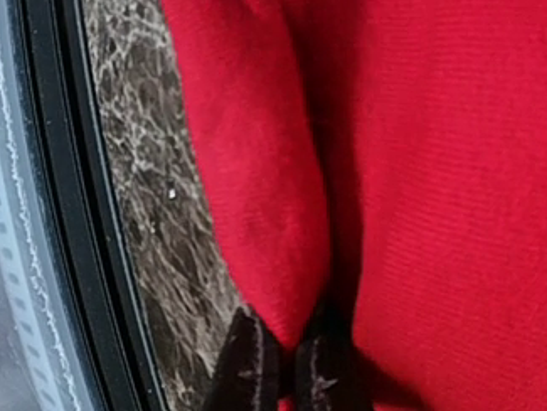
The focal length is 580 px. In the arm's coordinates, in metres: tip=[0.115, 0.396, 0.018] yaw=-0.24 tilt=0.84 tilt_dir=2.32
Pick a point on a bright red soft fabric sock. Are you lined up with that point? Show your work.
Bright red soft fabric sock: pixel (544, 149)
Going straight down, the gripper lands at: (340, 311)
Error right in the image ≈ 0.034 m
Error up in the image ≈ 0.034 m
Image right, in the arm's axes = (cos(yaw), sin(yaw)) = (cos(-0.24), sin(-0.24)) = (0.971, -0.238)
Image up, in the arm's axes = (-sin(yaw), cos(yaw)) = (0.238, 0.971)
Move = error right × image right + error up × image up = 0.034 × (0.971, -0.238) + 0.034 × (0.238, 0.971) = (0.041, 0.025) m
New position = tip + move = (0.115, 0.396) + (0.041, 0.025) = (0.156, 0.421) m
Length of the move = √(0.041² + 0.025²) = 0.048 m
Lined up (within 0.02 m)? 0.048 ≥ 0.02, so no
